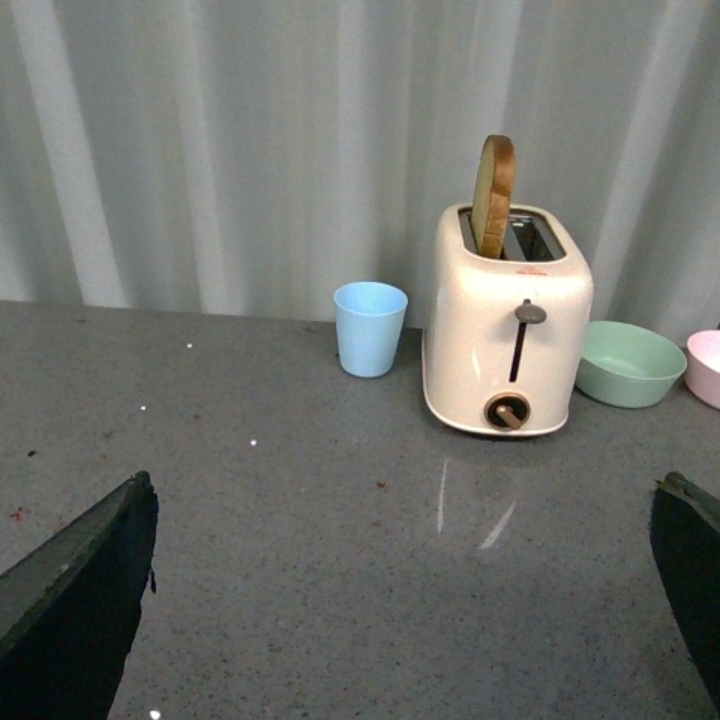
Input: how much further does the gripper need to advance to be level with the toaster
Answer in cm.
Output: Around 37 cm
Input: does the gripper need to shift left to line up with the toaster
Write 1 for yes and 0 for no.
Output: 0
